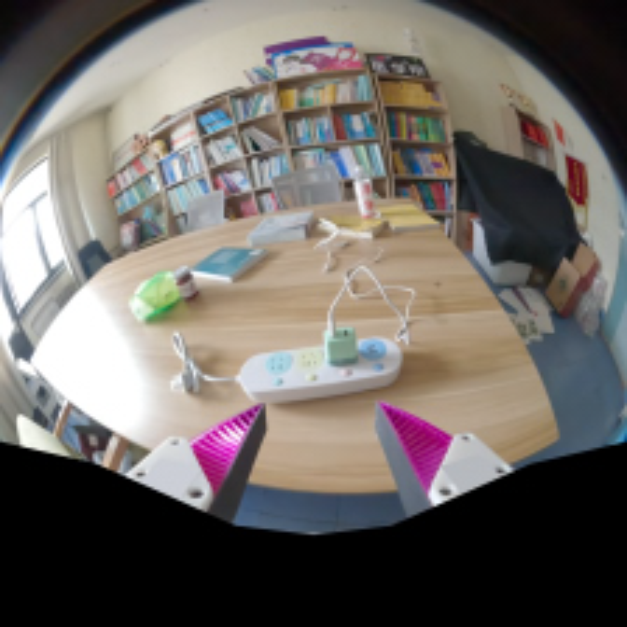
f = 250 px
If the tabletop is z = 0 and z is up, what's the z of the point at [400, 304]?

Approx. 0.0 inches.

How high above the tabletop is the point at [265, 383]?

Approx. 1.4 inches.

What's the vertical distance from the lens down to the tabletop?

Approx. 12.1 inches.

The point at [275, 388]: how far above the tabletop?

Approx. 1.4 inches.

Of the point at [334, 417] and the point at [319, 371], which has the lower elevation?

The point at [334, 417].

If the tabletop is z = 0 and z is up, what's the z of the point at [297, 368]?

Approx. 1.4 inches.

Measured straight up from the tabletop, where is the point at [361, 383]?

Approx. 0.9 inches.

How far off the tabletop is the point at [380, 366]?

Approx. 1.3 inches.

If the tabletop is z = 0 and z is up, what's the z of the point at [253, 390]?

Approx. 1.4 inches.

